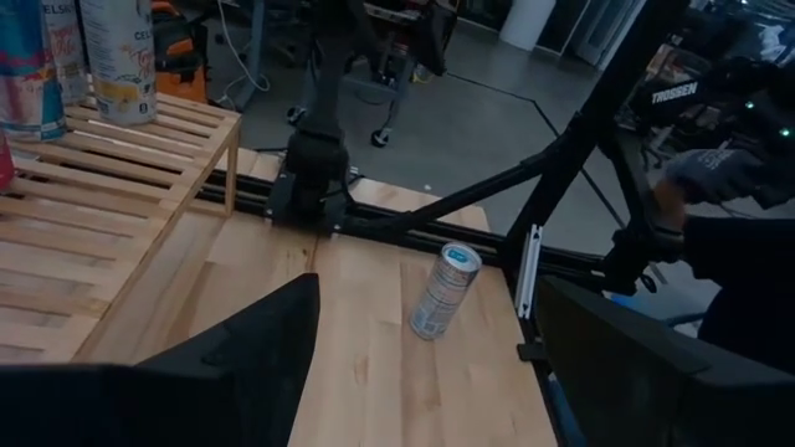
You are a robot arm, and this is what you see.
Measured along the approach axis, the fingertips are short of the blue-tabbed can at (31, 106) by 11 inches.
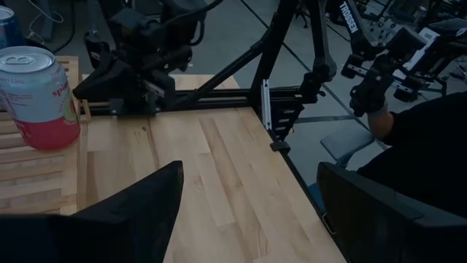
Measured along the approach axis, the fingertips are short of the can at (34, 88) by 6 inches.
